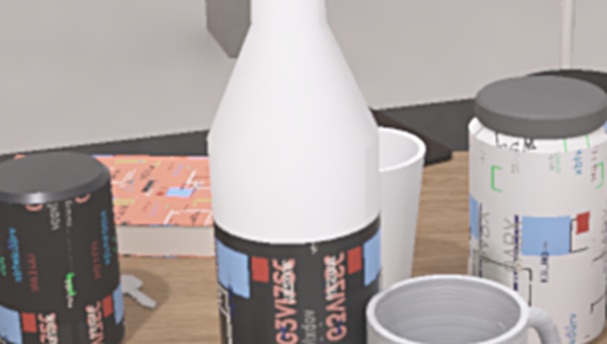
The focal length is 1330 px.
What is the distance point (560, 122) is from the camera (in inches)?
28.19

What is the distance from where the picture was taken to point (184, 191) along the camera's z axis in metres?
0.965

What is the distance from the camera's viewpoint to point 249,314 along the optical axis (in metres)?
0.590

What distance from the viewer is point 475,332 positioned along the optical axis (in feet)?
2.037

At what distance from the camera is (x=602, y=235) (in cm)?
75.5

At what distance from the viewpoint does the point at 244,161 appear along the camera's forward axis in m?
0.563
